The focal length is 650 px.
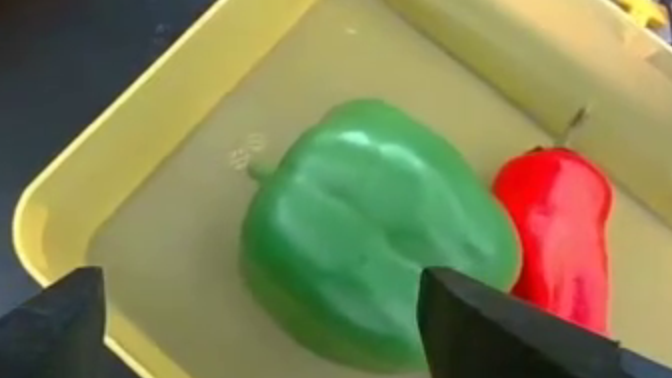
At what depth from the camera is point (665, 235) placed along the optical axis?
0.285m

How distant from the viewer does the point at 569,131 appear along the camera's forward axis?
0.910ft

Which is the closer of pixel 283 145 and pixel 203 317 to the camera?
pixel 203 317

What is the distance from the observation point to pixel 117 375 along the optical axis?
22.3 centimetres

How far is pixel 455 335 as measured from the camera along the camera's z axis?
3.84 inches

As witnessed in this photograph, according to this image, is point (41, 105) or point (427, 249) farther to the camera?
point (41, 105)

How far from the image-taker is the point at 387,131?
0.196 meters

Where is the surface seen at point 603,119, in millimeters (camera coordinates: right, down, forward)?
(99, -26, 267)

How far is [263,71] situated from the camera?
26.5cm

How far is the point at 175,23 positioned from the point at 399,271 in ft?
0.482

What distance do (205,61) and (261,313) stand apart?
0.094 metres

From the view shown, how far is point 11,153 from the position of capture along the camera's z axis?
23.5 cm

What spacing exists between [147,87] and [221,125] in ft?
0.224

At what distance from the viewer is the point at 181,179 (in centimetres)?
24.6

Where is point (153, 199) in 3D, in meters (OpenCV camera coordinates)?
(-0.070, 0.004, 0.242)

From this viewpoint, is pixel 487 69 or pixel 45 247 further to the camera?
pixel 487 69

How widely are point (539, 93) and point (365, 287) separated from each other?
5.13 inches
